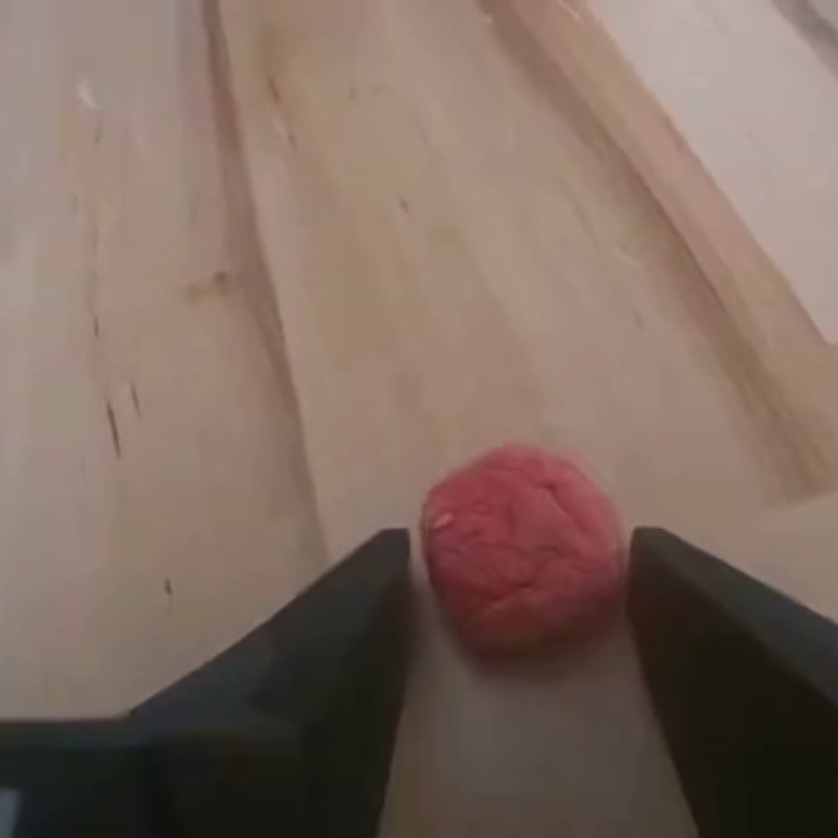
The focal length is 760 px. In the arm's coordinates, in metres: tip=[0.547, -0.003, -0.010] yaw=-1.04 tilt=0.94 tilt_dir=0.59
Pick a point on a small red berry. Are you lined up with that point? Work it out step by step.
Small red berry: at (489, 585)
Spot straight below the gripper: (532, 551)
Gap right in the image: about -0.006 m
Gap up in the image: about -0.009 m
Image right, in the arm's axes = (cos(yaw), sin(yaw)) = (cos(-1.04), sin(-1.04)) = (0.506, -0.862)
Image up, in the arm's axes = (-sin(yaw), cos(yaw)) = (0.862, 0.506)
Move = gap right * image right + gap up * image up = -0.006 * (0.506, -0.862) + (-0.009) * (0.862, 0.506) = (-0.011, 0.001) m
Target = tip + move = (0.547, -0.003) + (-0.011, 0.001) = (0.536, -0.002) m
Distance to move = sqrt((-0.011)^2 + 0.001^2) = 0.011 m
Lined up (within 0.02 m)? 0.011 < 0.02, so yes
